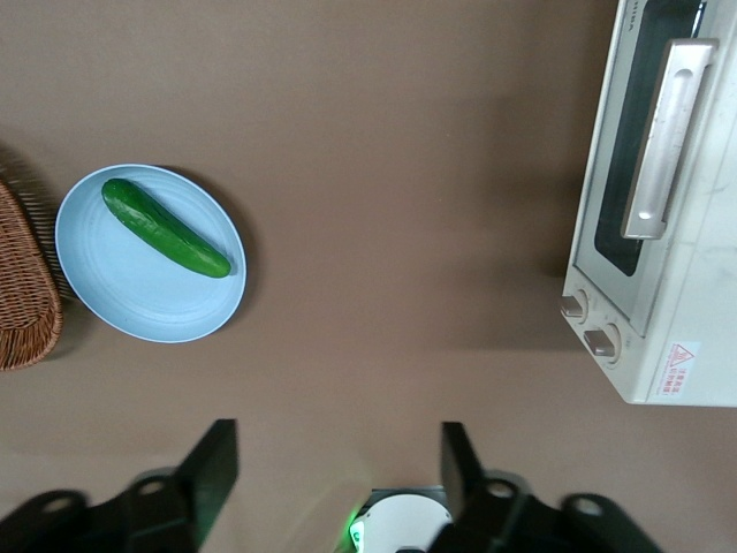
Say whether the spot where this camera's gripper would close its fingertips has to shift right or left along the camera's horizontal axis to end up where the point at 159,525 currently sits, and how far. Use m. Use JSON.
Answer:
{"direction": "left", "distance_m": 0.030}

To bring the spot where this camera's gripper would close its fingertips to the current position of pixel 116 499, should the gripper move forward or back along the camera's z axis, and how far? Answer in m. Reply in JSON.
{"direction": "back", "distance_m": 0.058}

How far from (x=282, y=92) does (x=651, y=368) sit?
435mm

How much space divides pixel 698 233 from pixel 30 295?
0.714 meters

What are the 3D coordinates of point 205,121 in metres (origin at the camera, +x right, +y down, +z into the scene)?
(-0.184, -0.171, 0.484)

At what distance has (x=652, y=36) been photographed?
355 millimetres

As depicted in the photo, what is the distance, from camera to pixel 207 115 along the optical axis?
18.95 inches

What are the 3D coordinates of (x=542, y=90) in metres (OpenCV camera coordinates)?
(0.178, -0.196, 0.463)

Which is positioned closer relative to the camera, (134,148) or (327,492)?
(134,148)

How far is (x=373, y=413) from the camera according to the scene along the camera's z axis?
25.04 inches

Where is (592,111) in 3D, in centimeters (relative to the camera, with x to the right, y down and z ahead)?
(23.3, -17.7, 46.9)

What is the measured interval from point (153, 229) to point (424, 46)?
0.350 metres

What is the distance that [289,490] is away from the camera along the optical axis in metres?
0.702

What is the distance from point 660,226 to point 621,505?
575 mm

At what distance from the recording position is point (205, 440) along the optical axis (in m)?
0.126

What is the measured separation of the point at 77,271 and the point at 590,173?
0.601 m

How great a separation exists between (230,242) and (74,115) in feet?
0.706

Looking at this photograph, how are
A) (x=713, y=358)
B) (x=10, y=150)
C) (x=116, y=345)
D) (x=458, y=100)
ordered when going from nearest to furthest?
1. (x=713, y=358)
2. (x=458, y=100)
3. (x=10, y=150)
4. (x=116, y=345)

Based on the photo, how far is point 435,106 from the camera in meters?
0.473

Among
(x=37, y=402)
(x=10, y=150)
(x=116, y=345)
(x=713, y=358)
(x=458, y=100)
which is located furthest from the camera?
(x=37, y=402)

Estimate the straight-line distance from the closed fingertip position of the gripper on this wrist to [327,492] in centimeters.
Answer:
62.1

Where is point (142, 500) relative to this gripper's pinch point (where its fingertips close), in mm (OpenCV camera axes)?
(-40, -5, -60)

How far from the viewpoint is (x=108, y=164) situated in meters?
0.505

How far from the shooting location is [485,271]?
1.790 ft

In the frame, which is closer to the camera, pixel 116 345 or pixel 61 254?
pixel 61 254

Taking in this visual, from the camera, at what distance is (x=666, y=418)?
626mm

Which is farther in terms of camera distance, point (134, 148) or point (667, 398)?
point (134, 148)
